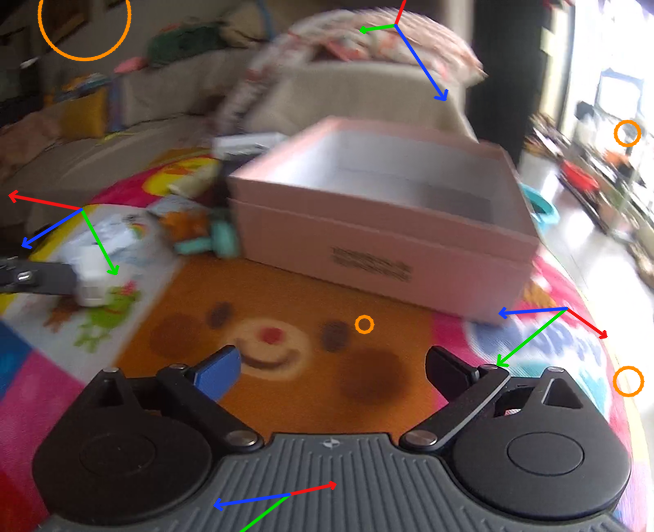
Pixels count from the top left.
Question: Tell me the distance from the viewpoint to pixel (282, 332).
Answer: 7.0 inches.

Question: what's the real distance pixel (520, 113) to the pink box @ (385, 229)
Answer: 37.1 inches.

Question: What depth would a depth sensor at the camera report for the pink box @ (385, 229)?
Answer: 6.6 inches.

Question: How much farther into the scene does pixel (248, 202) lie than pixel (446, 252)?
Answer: 1.2 inches.

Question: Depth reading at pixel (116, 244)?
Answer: 9.1 inches.

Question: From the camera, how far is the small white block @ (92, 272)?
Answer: 6.8 inches.

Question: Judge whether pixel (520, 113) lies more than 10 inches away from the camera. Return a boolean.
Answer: True

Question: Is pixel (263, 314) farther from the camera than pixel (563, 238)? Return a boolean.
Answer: False

